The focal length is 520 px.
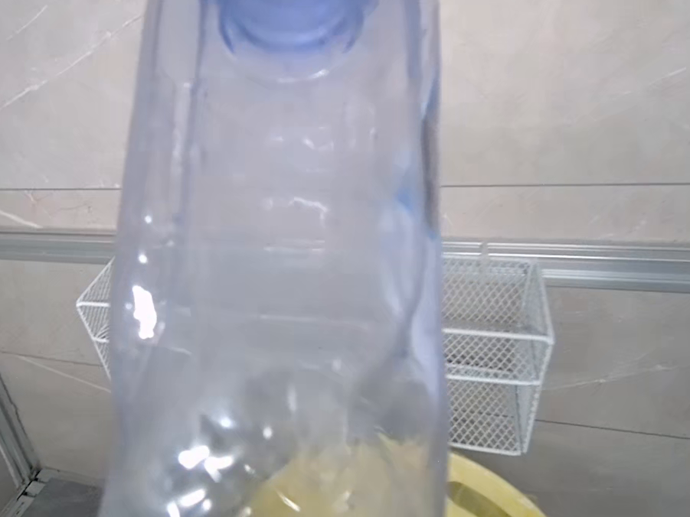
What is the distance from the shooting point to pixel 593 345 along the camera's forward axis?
1.809ft

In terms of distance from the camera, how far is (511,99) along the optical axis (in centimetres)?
46.9

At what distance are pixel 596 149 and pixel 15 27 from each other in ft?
1.837

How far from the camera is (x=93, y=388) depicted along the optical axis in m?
0.718

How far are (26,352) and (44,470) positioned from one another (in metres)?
0.254

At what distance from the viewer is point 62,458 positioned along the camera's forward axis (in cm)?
80.6

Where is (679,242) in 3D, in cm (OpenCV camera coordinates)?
(27.9, -0.8, 49.8)

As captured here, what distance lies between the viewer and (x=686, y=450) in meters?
0.584

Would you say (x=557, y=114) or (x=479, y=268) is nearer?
(x=557, y=114)

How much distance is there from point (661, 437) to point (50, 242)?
723 mm

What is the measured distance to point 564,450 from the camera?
0.611 meters

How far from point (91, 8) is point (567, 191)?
46.7 cm

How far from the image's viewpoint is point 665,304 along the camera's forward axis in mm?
523

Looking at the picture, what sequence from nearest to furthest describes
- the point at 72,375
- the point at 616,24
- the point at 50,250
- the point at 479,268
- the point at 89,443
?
the point at 616,24 → the point at 479,268 → the point at 50,250 → the point at 72,375 → the point at 89,443

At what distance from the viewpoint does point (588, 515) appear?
64.3cm

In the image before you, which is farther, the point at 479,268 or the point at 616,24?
the point at 479,268

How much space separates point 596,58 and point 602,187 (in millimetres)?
99

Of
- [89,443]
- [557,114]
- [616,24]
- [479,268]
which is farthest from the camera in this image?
[89,443]

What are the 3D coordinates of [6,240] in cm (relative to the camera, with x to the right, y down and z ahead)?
(-44.2, -2.3, 61.3)

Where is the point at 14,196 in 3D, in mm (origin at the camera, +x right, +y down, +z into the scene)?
(-414, -73, 594)

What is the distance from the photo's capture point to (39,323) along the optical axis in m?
0.684

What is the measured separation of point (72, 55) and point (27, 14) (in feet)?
0.182
